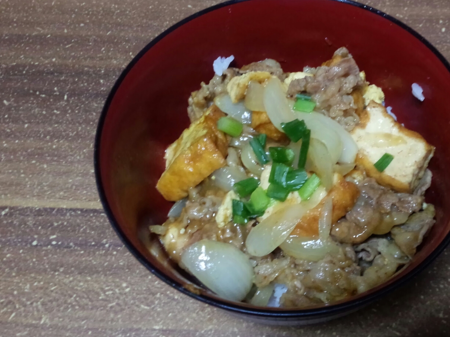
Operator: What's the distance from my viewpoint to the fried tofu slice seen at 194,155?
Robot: 21.7cm
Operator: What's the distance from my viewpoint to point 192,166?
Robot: 21.9cm
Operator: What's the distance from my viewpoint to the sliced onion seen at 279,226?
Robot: 20.4cm
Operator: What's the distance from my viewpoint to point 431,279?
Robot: 23.1cm
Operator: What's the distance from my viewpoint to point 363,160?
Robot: 22.6cm
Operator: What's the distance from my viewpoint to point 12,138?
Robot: 27.3cm
